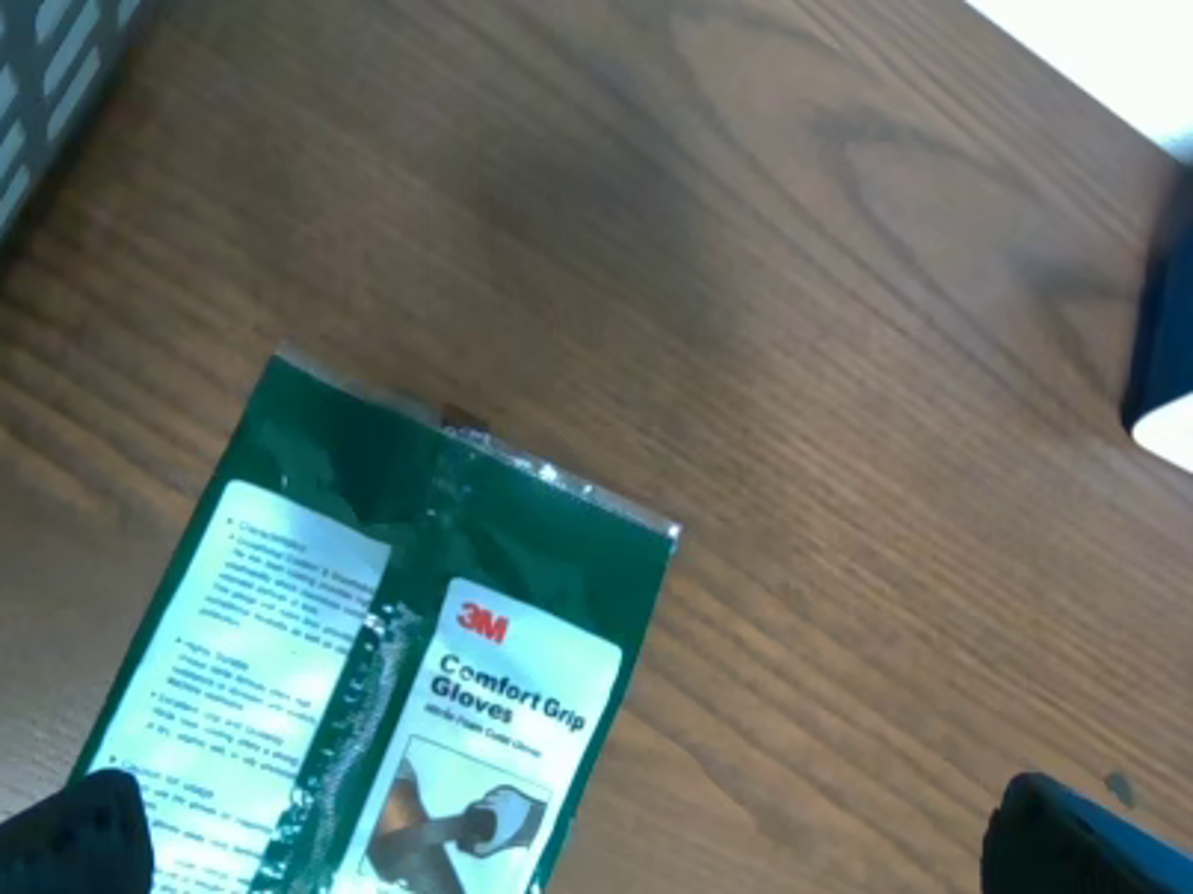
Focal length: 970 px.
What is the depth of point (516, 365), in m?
0.314
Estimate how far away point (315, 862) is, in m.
0.254
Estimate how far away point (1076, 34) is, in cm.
40.6
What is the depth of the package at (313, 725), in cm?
27.7
